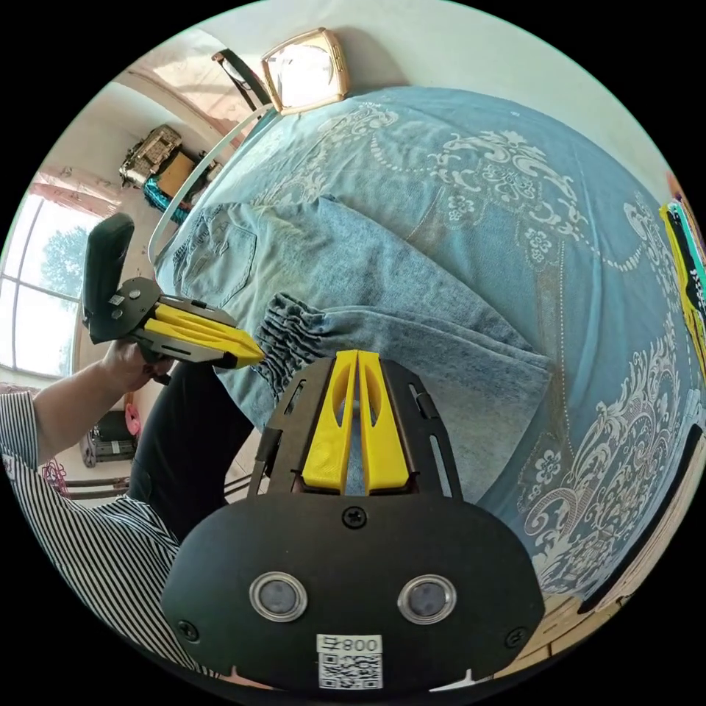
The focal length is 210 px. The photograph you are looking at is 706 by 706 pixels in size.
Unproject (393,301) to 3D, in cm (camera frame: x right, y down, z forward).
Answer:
(4.9, -7.3, 25.7)

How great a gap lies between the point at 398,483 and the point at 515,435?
0.648 ft

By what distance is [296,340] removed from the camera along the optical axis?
0.266m

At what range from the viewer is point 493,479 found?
0.177 m

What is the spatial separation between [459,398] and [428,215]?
0.274m

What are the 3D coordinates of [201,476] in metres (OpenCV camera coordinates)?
(-0.333, 0.257, 0.328)

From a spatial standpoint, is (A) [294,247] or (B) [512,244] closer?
(B) [512,244]

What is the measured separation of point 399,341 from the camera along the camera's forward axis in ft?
0.756

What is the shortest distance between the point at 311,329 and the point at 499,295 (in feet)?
0.817

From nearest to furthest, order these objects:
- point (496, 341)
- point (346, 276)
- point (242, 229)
point (496, 341), point (346, 276), point (242, 229)

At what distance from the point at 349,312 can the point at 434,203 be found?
0.772 ft

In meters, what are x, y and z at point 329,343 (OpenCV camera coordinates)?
(-0.033, -0.019, 0.256)

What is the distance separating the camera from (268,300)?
32.2 cm

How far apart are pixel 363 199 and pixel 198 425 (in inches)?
22.02

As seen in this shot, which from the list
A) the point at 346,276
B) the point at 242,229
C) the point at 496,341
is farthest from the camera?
the point at 242,229

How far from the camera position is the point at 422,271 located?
0.777 feet

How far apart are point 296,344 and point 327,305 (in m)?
0.074

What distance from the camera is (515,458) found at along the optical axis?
0.183 metres

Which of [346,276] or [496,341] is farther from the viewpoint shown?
[346,276]

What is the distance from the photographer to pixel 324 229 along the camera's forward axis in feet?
1.037

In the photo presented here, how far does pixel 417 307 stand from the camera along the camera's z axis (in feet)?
0.793

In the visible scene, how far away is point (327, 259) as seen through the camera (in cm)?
30.0
